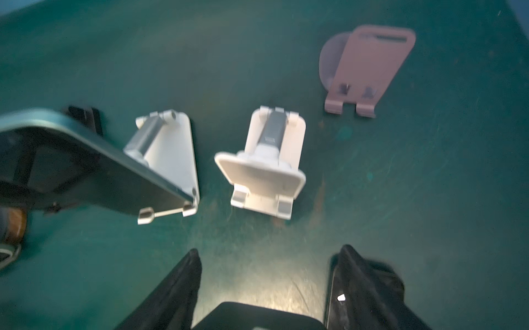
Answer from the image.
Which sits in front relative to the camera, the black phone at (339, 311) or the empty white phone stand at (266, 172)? the empty white phone stand
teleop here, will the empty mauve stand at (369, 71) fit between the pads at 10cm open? yep
